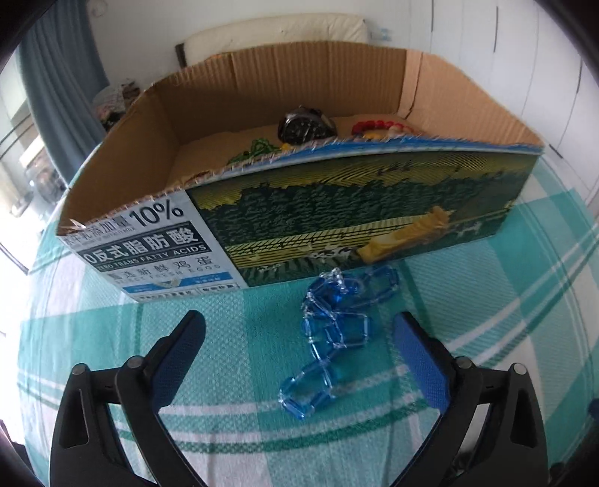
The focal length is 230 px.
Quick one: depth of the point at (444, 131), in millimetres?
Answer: 171
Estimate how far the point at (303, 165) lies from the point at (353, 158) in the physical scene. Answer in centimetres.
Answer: 1.6
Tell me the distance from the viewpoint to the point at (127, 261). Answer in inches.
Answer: 3.5
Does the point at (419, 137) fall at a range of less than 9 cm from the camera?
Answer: Yes
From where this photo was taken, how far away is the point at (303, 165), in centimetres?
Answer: 6.5
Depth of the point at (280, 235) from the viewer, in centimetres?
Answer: 9.3
